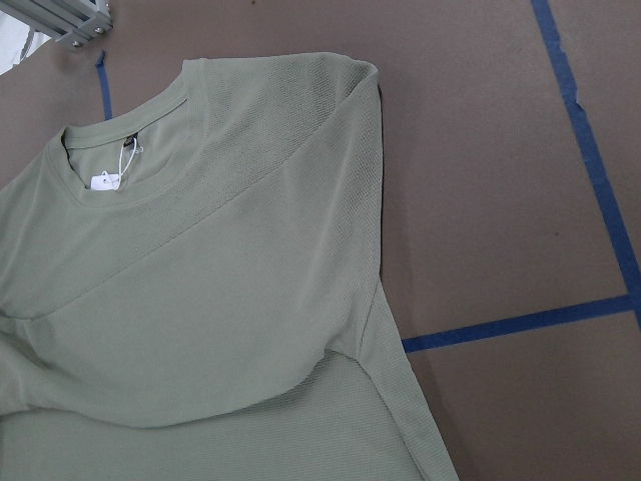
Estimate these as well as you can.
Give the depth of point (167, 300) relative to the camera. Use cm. 42.3 cm
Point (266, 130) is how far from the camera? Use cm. 40.0 cm
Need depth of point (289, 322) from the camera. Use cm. 36.7 cm
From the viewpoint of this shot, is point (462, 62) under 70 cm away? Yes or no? yes
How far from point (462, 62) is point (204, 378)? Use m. 0.326 m
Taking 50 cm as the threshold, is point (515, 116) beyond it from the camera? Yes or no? no
